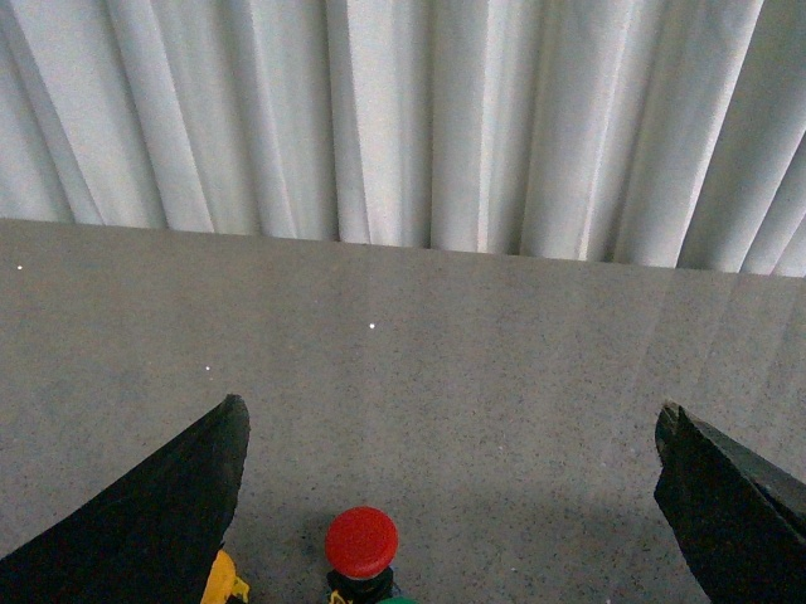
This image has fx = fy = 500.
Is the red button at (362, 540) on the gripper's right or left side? left
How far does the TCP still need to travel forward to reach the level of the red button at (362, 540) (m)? 0.086
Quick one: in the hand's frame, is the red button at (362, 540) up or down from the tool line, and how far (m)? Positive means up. -0.162
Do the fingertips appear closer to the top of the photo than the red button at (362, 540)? yes
